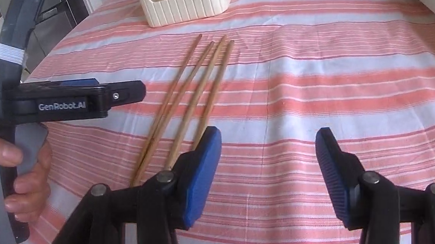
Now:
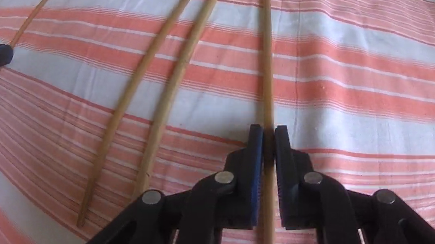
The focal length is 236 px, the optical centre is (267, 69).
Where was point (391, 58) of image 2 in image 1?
[343, 75]
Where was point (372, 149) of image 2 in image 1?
hidden
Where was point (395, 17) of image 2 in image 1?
[350, 44]
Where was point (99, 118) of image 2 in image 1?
[139, 143]
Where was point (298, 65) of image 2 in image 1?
[268, 94]
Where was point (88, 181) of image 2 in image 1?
[131, 180]
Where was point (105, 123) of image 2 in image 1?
[142, 145]
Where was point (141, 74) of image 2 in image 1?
[168, 115]
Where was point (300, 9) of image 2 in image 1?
[270, 59]
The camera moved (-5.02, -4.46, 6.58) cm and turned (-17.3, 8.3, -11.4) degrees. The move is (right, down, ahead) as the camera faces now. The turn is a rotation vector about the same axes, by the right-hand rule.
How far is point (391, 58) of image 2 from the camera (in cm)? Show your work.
In image 1: (343, 75)
Lens distortion: too large to triangulate
Estimated depth: about 16.9 cm
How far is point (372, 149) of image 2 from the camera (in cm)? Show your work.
In image 1: hidden, so can't triangulate
Estimated depth: about 12.7 cm
